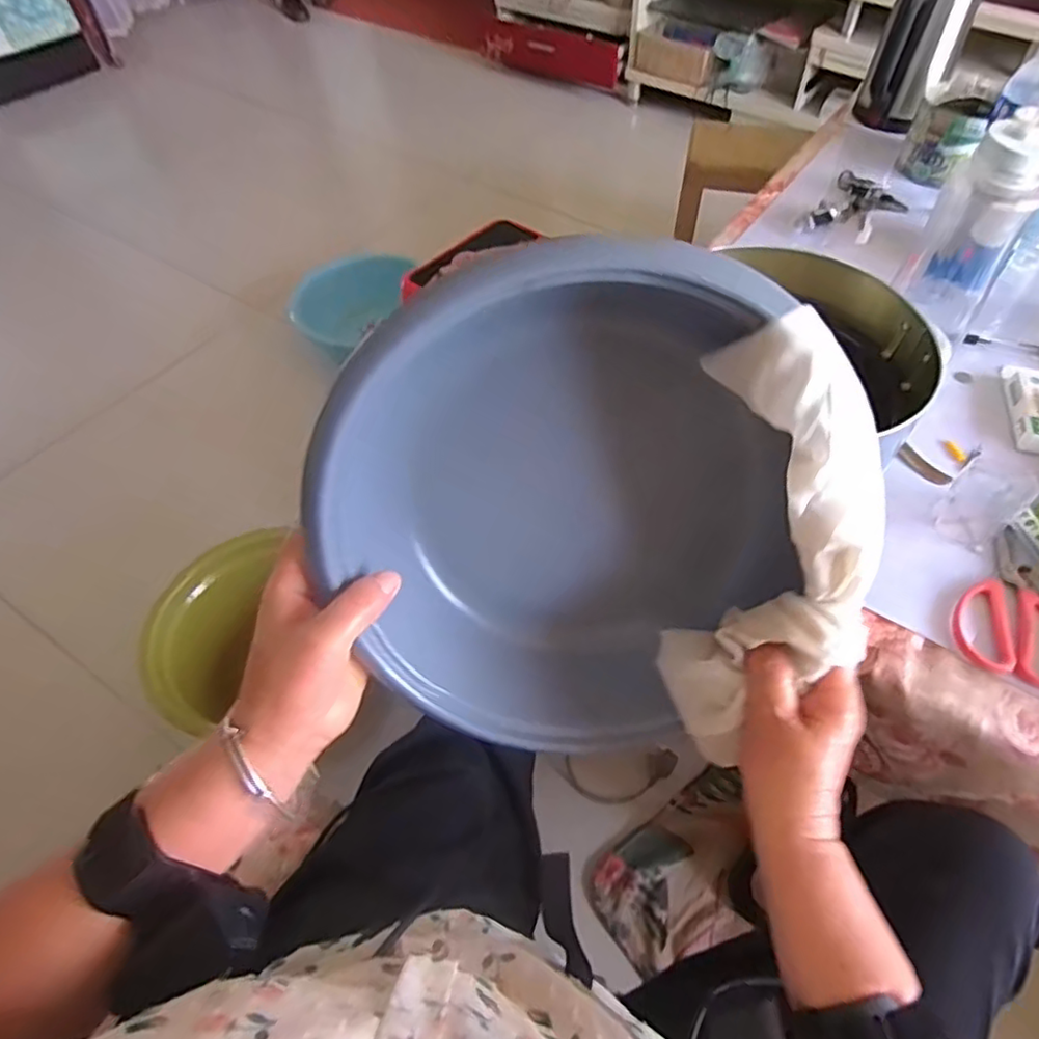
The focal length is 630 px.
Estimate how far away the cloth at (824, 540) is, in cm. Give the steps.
Edge pixels: (800, 304), (732, 764)
Actual span: about 24.8 cm
Span in pixels = sqrt((800 - 732)^2 + (764 - 304)^2) = 465 px
Depth = focal length * actual span / span in pixels = 630 * 24.8 / 465 = 33.6 cm
